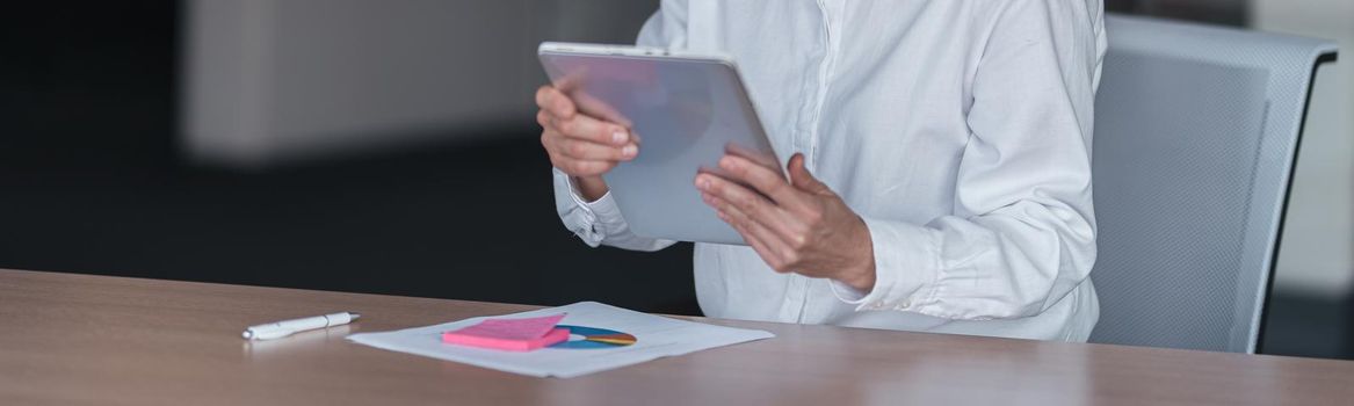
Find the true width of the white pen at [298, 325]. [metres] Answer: 0.01 metres.
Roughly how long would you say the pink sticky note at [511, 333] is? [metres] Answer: 0.10 metres.
